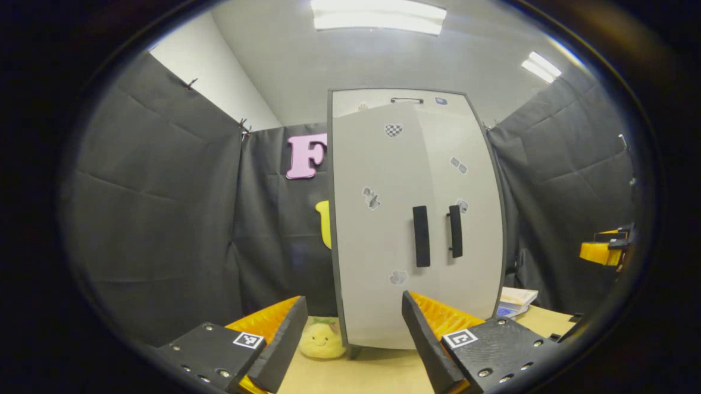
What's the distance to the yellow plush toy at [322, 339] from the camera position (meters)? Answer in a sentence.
Relative to the camera, the yellow plush toy at [322, 339] sits at a depth of 0.530 meters.

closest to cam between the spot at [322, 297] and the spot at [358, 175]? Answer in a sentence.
Of the spot at [322, 297] and the spot at [358, 175], the lower depth value goes to the spot at [358, 175].

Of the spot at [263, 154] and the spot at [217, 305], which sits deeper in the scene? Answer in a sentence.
Between the spot at [263, 154] and the spot at [217, 305], the one lying at greater depth is the spot at [263, 154].

